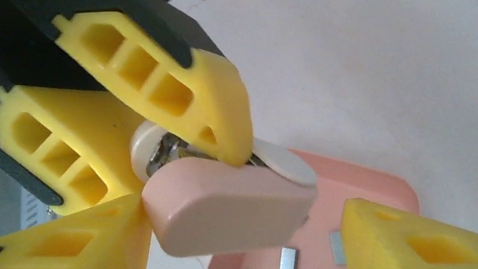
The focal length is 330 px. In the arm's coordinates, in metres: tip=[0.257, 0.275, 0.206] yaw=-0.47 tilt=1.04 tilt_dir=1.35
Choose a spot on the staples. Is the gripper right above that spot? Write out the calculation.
Staples: at (288, 260)
Where the gripper would land: (249, 212)
Offset right in the picture ≈ -0.042 m (measured parallel to the ground, though from here the point appears right of the landing spot)
Offset up in the picture ≈ -0.002 m
Picture right, in the arm's axes = (cos(yaw), sin(yaw)) = (cos(-0.47), sin(-0.47)) = (0.892, -0.453)
Picture up, in the arm's axes = (-sin(yaw), cos(yaw)) = (0.453, 0.892)
Move = offset right × picture right + offset up × picture up = -0.042 × (0.892, -0.453) + (-0.002) × (0.453, 0.892) = (-0.038, 0.017) m
Target = tip + move = (0.257, 0.275) + (-0.038, 0.017) = (0.219, 0.292) m
Length of the move = √((-0.038)² + 0.017²) = 0.042 m
Lined up (within 0.02 m)? 0.042 ≥ 0.02, so no
